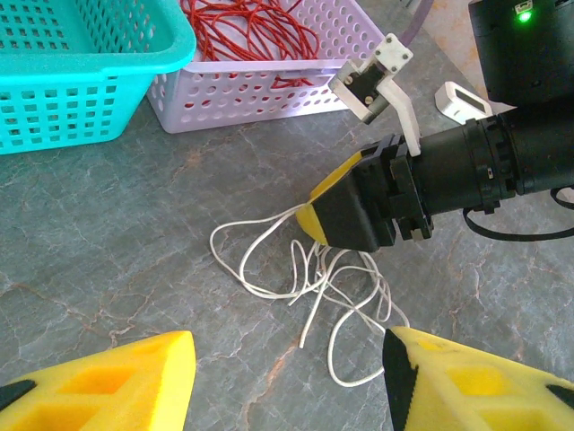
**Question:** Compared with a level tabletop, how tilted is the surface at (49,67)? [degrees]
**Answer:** 5 deg

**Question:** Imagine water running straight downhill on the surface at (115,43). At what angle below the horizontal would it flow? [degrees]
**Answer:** 79 deg

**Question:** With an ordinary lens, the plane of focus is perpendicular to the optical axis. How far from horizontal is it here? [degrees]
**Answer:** 39 deg

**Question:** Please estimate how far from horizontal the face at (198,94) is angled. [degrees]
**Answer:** 81 deg

